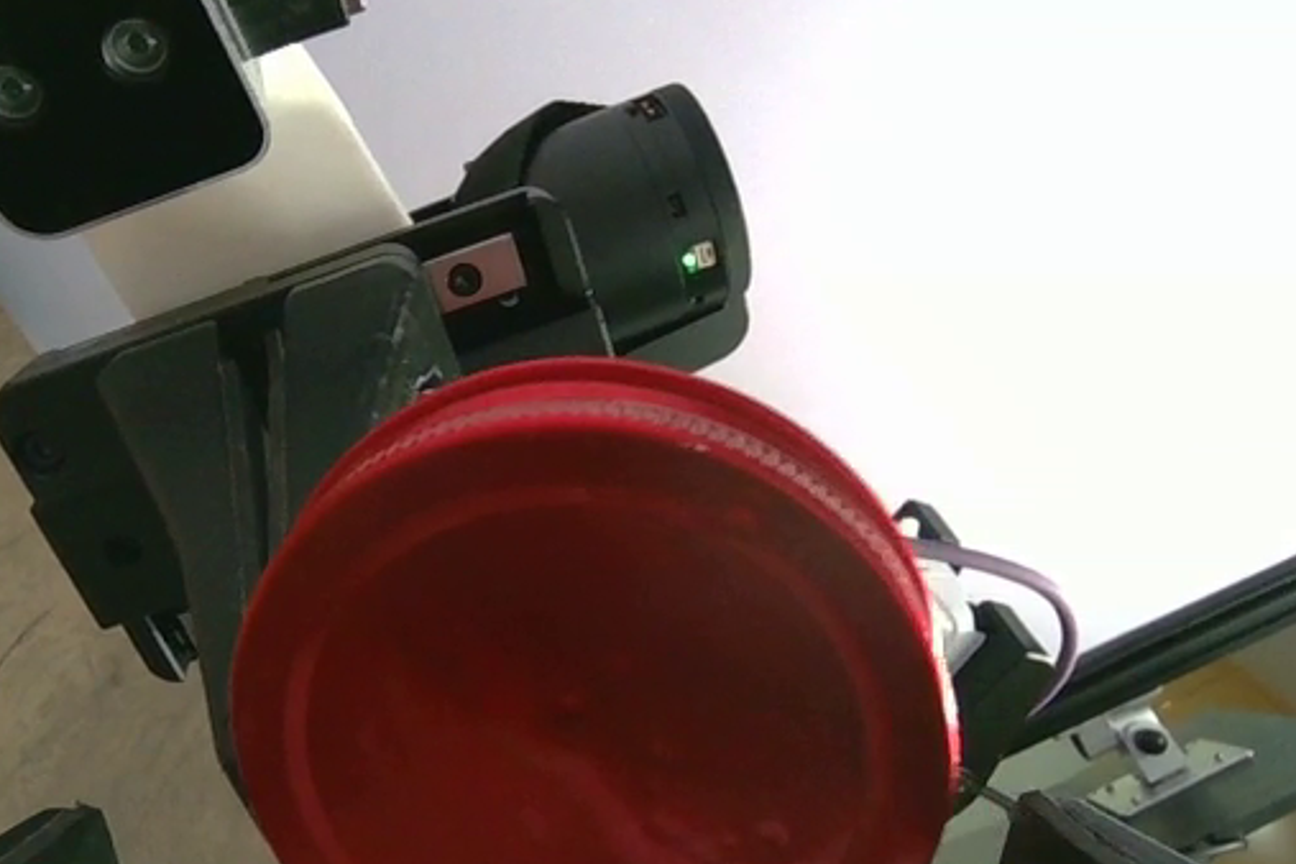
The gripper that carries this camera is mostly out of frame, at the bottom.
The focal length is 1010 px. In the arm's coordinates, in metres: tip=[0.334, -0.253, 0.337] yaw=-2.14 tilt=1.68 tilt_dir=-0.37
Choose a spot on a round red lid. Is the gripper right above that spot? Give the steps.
Round red lid: at (599, 737)
Where the gripper would land: below the image
Gap right in the image ≈ -0.012 m
Gap up in the image ≈ -0.005 m (as if seen from straight overhead; perspective puts the point's pixel above the landing spot)
Image right, in the arm's axes = (cos(yaw), sin(yaw)) = (cos(-2.14), sin(-2.14)) = (-0.539, -0.842)
Image up, in the arm's axes = (-sin(yaw), cos(yaw)) = (0.842, -0.539)
Move = gap right × image right + gap up × image up = -0.012 × (-0.539, -0.842) + (-0.005) × (0.842, -0.539) = (0.002, 0.013) m
New position = tip + move = (0.334, -0.253) + (0.002, 0.013) = (0.336, -0.240) m
Distance to move = √(0.002² + 0.013²) = 0.013 m
Lined up (within 0.02 m)? 0.013 < 0.02, so yes
